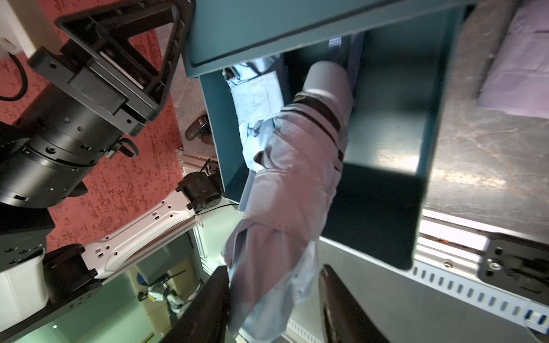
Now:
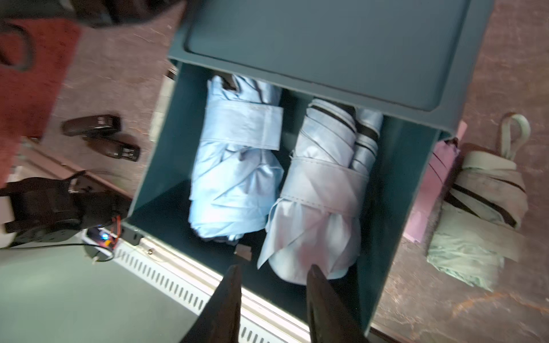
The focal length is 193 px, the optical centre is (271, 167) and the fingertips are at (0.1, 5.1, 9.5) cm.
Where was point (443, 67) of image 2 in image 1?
out of view
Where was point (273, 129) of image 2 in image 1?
[273, 96]
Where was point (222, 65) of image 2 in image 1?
[217, 64]
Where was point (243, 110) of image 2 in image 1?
[246, 90]
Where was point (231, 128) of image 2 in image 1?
[245, 109]
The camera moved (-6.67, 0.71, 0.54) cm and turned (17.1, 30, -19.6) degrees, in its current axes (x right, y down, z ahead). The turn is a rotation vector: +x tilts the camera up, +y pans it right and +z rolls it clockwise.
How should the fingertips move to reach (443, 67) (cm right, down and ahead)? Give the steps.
Same point in image 1: out of view, so can't triangulate
Depth ≈ 10.4 cm
Right of the camera ≈ 9.4 cm
Down from the camera ≈ -5.1 cm
From the fingertips = (right, down, depth) - fingertips = (9.4, -5.1, 10.4) - (0.1, 5.1, 9.5) = (9.3, -10.2, 0.9) cm
Between the fingers? no
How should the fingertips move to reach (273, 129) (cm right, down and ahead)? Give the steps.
Same point in image 1: (273, 96)
Lens distortion: small
With the camera's turn undone = (273, 96) rotated by (-17.1, -30, 19.6) degrees = (184, 139)
Parallax in x = 184 - 273 = -89 px
Pixels from centre = 184 - 271 = -87 px
Depth = (focal length × move right - pixels from centre × move ahead) / parallax = (193 × (-6.67) - (-87) × 0.54) / (-89) = (-1287.31 - (-46.98)) / (-89) = -1240.33 / (-89) = 13.9 cm
Right of the camera = (x - centre x) × depth / focal length = (273 - 271) × 13.9 / 193 = 0.1 cm
Down from the camera = (y - centre y) × depth / focal length = (129 - 167) × 13.9 / 193 = -2.7 cm
From the fingertips = (right, down, depth) - fingertips = (0.1, -2.7, 13.9) - (0.1, 5.1, 9.5) = (0.0, -7.8, 4.4) cm
Between the fingers? no
